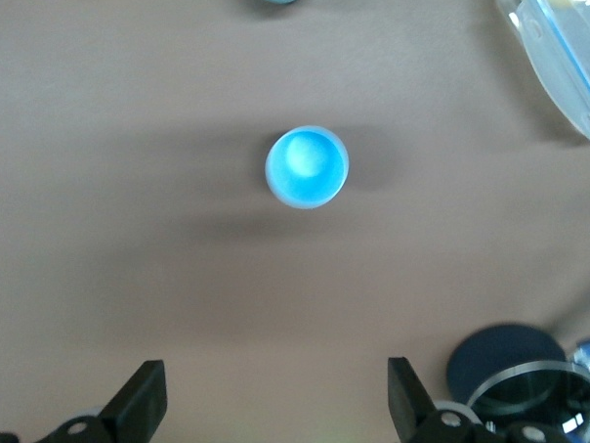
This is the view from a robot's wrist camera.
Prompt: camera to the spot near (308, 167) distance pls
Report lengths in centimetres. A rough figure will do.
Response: The depth is 41 centimetres.

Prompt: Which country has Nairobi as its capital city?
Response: Nairobi is the capital of Kenya.

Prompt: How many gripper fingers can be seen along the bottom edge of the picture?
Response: Two gripper fingers can be seen.

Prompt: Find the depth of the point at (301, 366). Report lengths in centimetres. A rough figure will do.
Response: About 54 centimetres.

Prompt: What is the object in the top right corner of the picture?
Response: A clear plastic container, only partly in view

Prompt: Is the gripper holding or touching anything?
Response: No, the gripper isn't holding anything.

